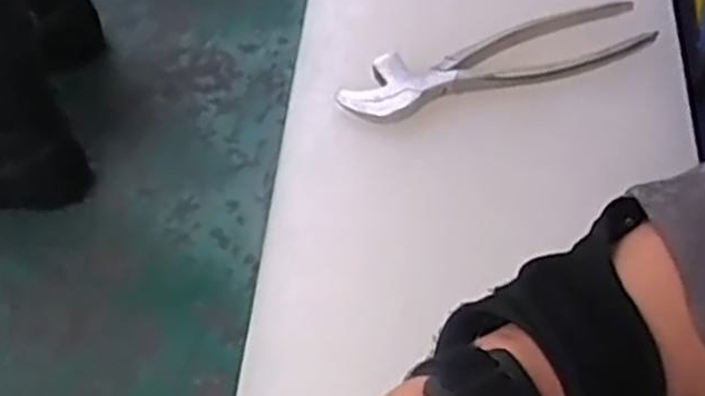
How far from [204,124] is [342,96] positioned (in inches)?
5.17

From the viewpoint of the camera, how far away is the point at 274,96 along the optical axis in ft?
2.030

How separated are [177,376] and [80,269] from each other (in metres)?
0.110

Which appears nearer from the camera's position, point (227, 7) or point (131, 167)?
point (131, 167)

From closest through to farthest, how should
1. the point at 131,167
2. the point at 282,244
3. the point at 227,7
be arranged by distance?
the point at 282,244
the point at 131,167
the point at 227,7

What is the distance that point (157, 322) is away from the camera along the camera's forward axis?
0.524 m

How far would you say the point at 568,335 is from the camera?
301mm

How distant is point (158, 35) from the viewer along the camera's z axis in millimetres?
688

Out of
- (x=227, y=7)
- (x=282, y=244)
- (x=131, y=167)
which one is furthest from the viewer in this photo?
(x=227, y=7)

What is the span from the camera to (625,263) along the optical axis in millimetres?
343

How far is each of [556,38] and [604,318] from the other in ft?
0.892

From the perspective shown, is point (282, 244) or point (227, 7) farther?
point (227, 7)

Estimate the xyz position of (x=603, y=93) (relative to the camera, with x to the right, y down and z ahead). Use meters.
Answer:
(0.154, -0.064, 0.526)

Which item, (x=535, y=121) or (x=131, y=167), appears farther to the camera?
(x=131, y=167)

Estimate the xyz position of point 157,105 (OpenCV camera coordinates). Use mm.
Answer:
(-146, -69, 642)

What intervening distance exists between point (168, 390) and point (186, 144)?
0.632 feet

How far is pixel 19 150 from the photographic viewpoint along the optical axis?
0.552 m

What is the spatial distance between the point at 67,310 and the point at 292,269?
151 mm

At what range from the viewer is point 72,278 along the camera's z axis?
55.1 centimetres

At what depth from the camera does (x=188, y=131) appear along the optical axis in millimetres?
623

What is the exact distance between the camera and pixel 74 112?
0.642m

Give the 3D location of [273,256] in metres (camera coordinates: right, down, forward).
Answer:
(-0.046, 0.034, 0.501)

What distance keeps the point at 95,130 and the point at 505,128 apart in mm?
301
